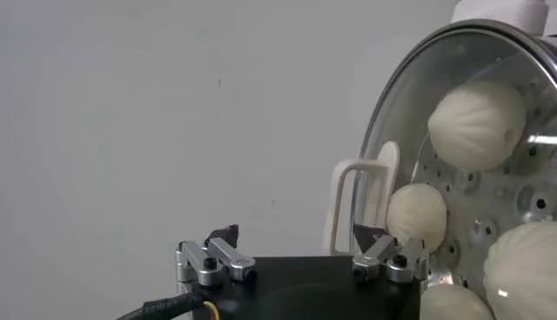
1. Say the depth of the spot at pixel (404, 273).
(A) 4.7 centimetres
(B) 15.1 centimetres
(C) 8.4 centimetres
(B) 15.1 centimetres
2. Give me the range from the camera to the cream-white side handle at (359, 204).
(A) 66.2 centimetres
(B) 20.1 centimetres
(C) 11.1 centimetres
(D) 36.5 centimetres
(D) 36.5 centimetres
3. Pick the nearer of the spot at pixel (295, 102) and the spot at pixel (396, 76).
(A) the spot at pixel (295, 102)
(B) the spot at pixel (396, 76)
(B) the spot at pixel (396, 76)
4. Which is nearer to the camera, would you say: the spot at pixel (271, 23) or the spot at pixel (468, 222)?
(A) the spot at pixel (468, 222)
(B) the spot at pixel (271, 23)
(A) the spot at pixel (468, 222)
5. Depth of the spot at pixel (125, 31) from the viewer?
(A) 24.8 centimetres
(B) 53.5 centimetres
(B) 53.5 centimetres
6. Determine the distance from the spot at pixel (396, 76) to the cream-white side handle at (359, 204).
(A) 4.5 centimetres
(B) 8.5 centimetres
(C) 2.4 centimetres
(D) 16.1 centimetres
(D) 16.1 centimetres
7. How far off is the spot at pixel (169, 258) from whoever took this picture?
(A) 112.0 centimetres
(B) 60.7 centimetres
(B) 60.7 centimetres
